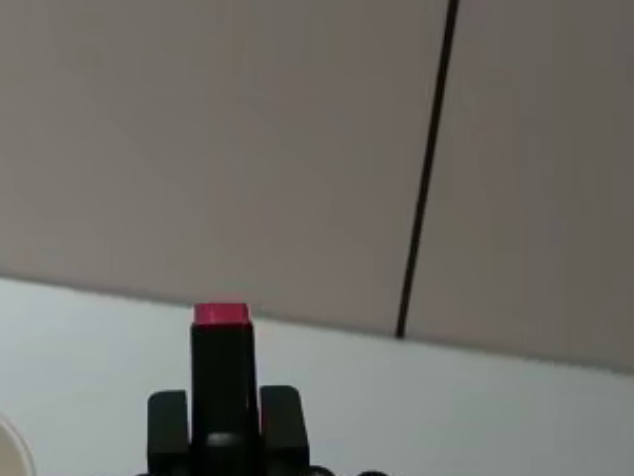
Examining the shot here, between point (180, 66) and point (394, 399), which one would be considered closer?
point (180, 66)

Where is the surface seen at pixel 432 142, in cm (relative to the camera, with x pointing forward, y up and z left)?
(38.6, 4.4, -5.2)

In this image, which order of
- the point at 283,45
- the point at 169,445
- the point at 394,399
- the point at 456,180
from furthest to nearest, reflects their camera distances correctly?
the point at 394,399 → the point at 456,180 → the point at 283,45 → the point at 169,445

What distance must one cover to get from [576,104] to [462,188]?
0.064 meters

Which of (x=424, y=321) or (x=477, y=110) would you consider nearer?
(x=477, y=110)

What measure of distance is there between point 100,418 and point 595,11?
0.289 m

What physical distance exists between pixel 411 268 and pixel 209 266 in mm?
107

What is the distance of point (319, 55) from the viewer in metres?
0.365

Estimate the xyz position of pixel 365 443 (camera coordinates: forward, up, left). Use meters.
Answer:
(0.410, -0.097, -0.022)

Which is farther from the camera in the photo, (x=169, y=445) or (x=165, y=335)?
(x=165, y=335)

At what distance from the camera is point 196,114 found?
1.287ft

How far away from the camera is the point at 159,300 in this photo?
47.1 cm

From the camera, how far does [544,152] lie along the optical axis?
1.252 feet

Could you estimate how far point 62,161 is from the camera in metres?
0.420

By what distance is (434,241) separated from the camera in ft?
1.380

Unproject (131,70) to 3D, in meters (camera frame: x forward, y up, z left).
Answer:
(0.381, 0.079, 0.088)

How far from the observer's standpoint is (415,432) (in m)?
0.418

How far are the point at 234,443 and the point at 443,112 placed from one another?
0.799 ft

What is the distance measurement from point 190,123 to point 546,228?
175 mm

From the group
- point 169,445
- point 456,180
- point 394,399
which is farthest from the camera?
point 394,399

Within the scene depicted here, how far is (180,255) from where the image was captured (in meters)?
0.450

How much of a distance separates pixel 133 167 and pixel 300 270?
10.3 cm

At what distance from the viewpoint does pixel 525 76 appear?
1.179 ft
